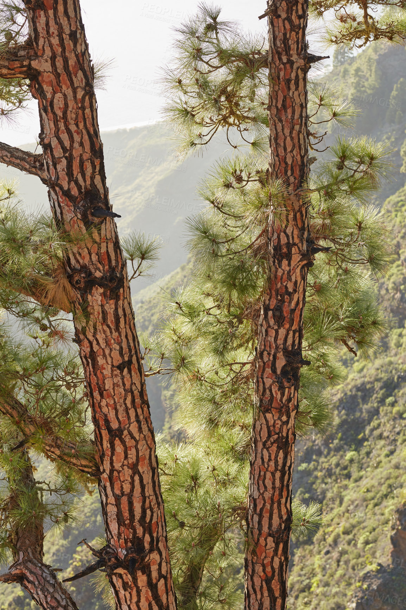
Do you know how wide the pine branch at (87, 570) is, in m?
0.04 meters
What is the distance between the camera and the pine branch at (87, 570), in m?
3.43 meters
